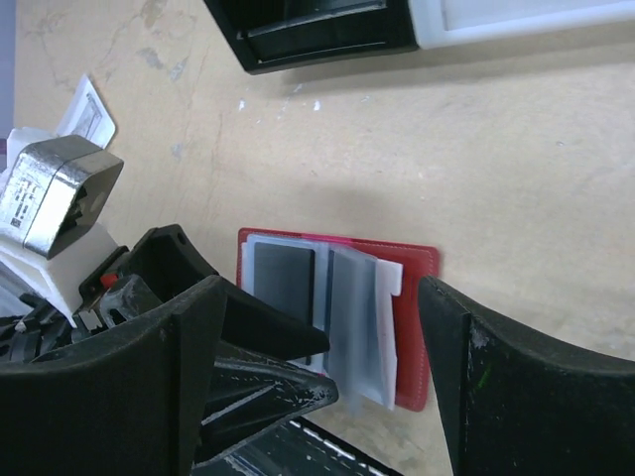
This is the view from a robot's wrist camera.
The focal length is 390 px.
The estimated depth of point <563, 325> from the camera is 20.5 centimetres.
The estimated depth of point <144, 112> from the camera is 37.1 centimetres.
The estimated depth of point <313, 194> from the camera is 28.0 centimetres.
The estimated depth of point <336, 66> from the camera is 26.2 centimetres.
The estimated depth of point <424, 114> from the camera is 23.4 centimetres.
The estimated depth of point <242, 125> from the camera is 30.8 centimetres.
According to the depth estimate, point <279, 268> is 28.6 centimetres from the camera.
